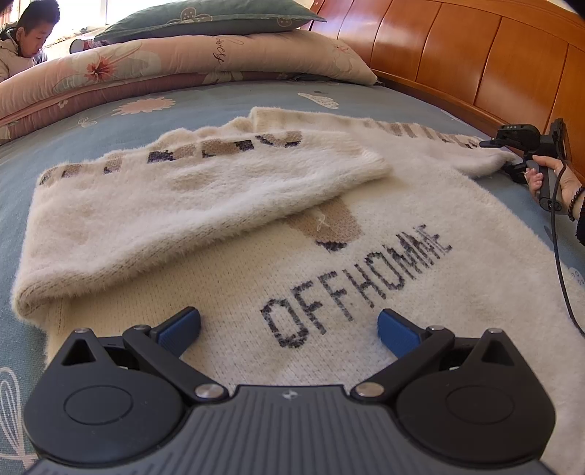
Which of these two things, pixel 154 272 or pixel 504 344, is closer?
pixel 504 344

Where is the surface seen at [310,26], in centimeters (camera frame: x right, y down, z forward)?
(11.8, -125.8, 117.3)

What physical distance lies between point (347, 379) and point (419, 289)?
0.079m

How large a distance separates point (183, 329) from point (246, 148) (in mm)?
210

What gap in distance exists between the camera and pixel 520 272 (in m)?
0.179

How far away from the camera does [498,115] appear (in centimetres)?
57.6

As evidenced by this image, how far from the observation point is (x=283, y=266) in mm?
167

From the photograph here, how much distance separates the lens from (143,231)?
0.518 ft

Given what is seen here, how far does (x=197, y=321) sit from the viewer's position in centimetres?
12.8

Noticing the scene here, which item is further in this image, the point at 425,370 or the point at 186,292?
the point at 186,292

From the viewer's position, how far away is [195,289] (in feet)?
0.489

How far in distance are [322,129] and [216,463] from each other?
0.366 m

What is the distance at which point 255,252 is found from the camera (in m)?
0.174

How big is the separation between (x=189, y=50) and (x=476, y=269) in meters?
0.755

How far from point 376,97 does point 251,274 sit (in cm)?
74.0

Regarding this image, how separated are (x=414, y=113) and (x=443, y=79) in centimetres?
32.3

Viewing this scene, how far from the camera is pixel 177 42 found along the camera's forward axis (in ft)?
1.706

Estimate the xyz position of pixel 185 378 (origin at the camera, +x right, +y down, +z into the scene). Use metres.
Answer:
(-0.029, 0.036, 0.065)

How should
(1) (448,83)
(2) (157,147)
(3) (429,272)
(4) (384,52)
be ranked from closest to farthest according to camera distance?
(3) (429,272)
(2) (157,147)
(1) (448,83)
(4) (384,52)

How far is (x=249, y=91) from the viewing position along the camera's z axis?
571 millimetres

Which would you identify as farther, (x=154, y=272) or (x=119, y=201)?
(x=119, y=201)

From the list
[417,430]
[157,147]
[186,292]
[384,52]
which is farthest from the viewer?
[384,52]

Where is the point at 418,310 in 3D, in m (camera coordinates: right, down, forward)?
(0.078, 0.039, 0.149)
